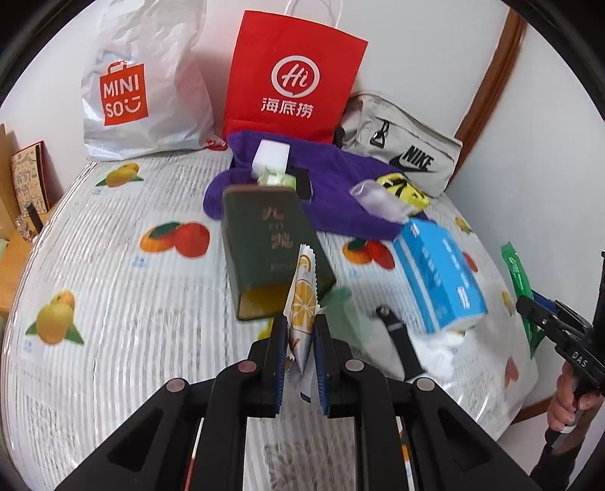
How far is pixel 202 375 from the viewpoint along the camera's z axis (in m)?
0.161

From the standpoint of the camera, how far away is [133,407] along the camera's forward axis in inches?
4.80

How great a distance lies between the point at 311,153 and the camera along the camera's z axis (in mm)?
401

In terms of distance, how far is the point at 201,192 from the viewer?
29.2 cm

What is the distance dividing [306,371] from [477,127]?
87.3cm

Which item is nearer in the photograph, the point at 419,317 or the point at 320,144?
the point at 419,317

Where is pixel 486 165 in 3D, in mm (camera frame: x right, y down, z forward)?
(614, -316, 523)

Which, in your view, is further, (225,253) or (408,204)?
(408,204)

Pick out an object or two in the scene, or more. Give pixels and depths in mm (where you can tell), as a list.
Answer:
- fruit-print tablecloth (114, 264): 190 mm
- white Miniso bag (140, 87)
- red paper bag (291, 79): 315 mm
- purple towel (333, 188): 376 mm
- blue tissue pack (435, 276): 247 mm
- yellow pouch (404, 188): 391 mm

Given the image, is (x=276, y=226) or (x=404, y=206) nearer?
(x=276, y=226)

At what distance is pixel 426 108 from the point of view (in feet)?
1.642

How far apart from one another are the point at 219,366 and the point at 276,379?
0.125 metres

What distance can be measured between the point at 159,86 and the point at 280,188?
0.789 feet

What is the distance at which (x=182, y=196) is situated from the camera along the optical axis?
0.276 metres

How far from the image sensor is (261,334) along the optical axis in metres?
0.201

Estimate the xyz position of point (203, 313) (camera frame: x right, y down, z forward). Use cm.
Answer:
(-8.6, 4.7, 19.6)

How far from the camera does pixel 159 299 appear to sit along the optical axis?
0.189m

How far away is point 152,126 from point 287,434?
0.419m
